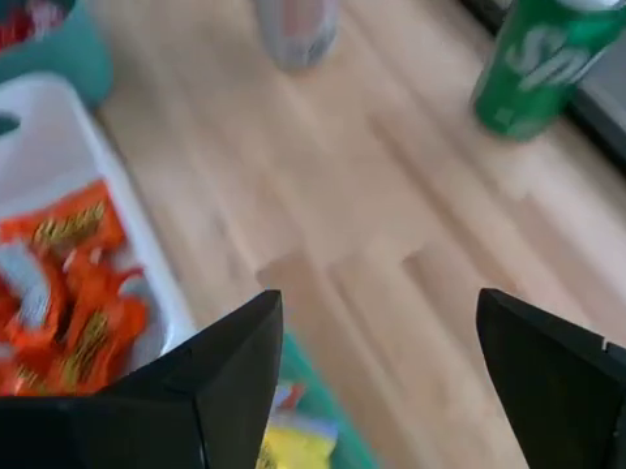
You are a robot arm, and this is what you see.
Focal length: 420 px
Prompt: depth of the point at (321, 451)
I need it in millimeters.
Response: Its depth is about 237 millimeters.

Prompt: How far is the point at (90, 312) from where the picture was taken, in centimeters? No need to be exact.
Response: It's 26 centimeters away.

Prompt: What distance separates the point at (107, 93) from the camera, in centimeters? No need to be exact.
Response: Estimated at 36 centimeters.

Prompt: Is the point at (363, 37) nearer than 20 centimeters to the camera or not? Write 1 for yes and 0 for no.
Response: 0

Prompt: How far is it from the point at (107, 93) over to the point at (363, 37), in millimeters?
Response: Looks like 220 millimeters.

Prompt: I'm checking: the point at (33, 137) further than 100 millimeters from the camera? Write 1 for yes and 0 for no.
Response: 1

